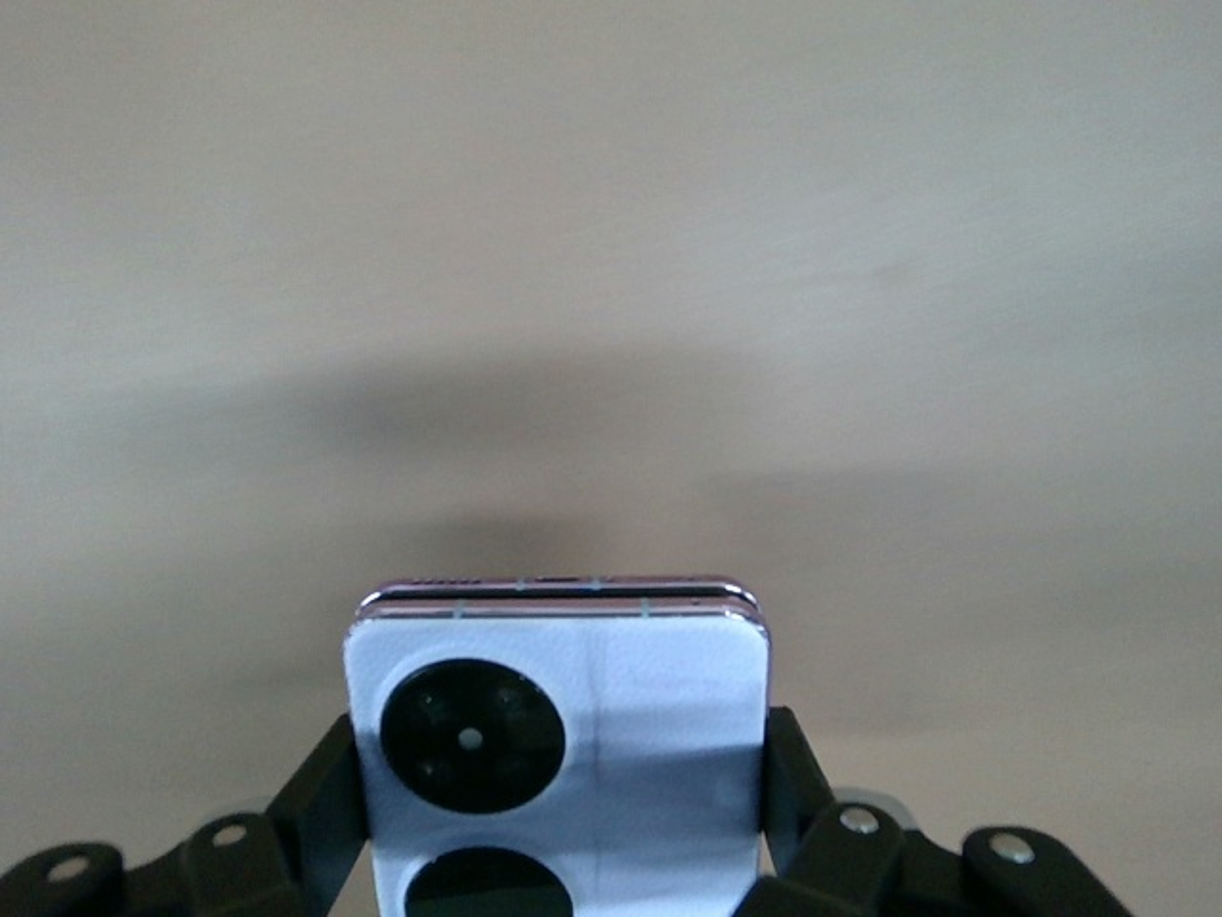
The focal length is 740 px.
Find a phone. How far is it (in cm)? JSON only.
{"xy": [562, 730], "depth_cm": 12.5}
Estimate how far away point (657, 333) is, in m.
0.222
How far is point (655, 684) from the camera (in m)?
0.125
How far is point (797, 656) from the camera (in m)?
0.236
